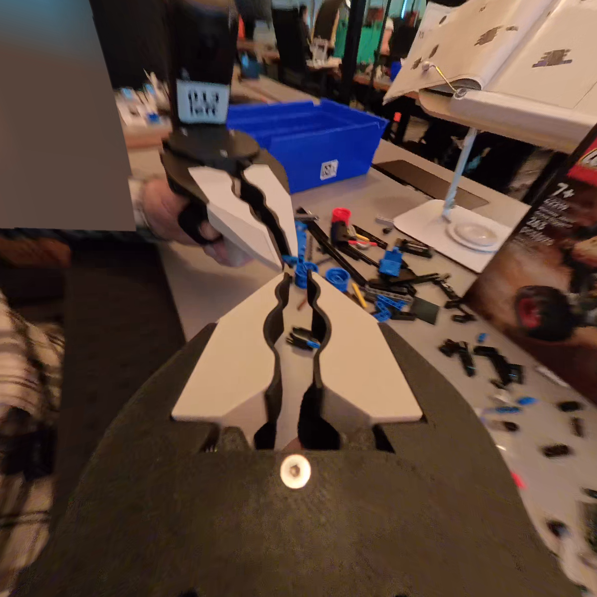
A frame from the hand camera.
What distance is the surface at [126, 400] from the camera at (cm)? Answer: Somewhere near 19.8cm.
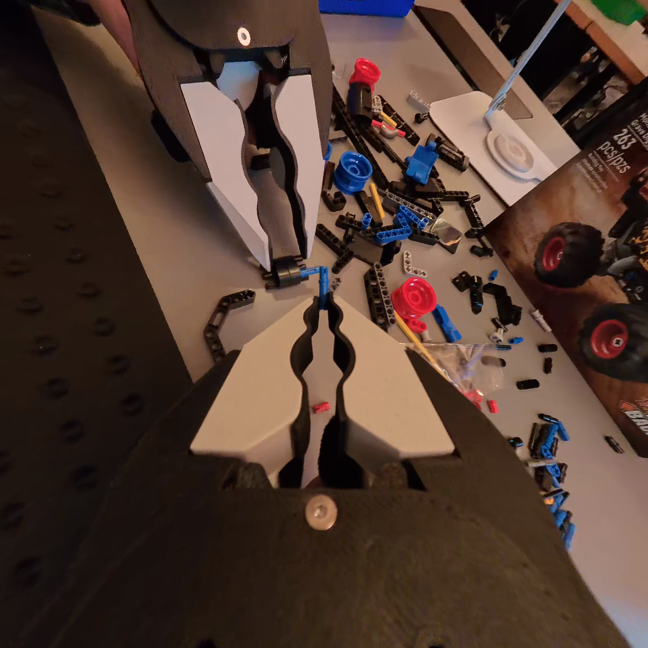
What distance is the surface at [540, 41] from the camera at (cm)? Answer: Somewhere near 30.1cm.
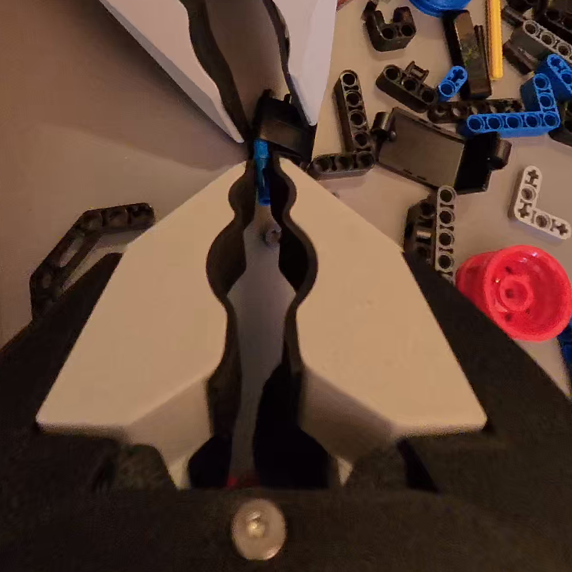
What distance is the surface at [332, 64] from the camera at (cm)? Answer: Somewhere near 17.0cm.
